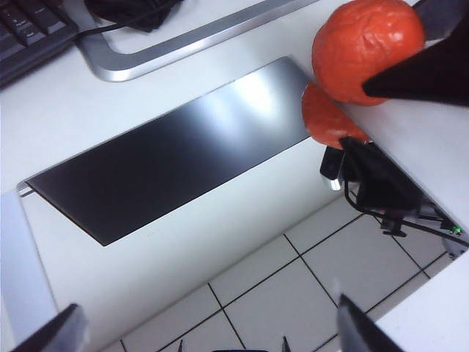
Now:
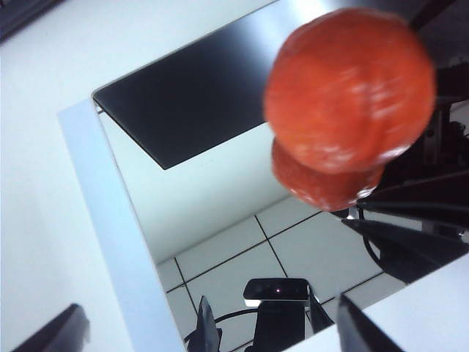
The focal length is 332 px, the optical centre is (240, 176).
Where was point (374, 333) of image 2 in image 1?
on the gripper
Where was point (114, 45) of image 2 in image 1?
[46, 136]
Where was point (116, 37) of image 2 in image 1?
[49, 129]
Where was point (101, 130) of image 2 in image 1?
[26, 221]
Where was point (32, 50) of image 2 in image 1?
out of view
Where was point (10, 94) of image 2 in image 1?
out of view
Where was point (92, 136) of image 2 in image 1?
[17, 228]
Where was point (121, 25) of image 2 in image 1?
[54, 117]
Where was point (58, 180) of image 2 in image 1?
out of view
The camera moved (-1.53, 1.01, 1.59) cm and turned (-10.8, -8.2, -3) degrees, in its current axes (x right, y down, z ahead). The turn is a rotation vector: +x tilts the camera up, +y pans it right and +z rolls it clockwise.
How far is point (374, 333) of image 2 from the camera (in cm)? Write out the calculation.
In image 1: it moves with the camera, so can't triangulate
Estimated depth: about 7.9 cm
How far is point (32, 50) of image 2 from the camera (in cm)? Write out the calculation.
In image 1: out of view, so can't triangulate
Estimated depth: about 25.8 cm
